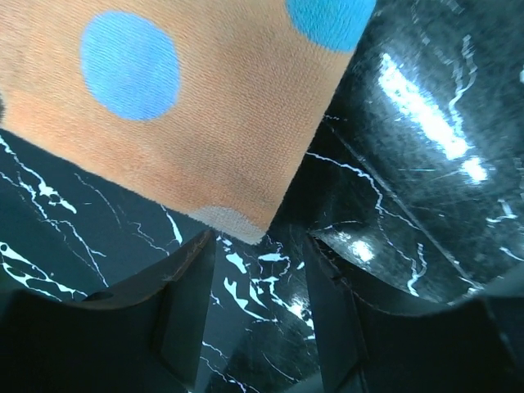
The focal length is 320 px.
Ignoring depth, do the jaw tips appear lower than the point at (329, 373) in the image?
no
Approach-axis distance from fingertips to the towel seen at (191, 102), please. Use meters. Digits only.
0.035
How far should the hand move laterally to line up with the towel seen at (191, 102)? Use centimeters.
left 2.8
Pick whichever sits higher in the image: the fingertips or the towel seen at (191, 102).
the towel seen at (191, 102)
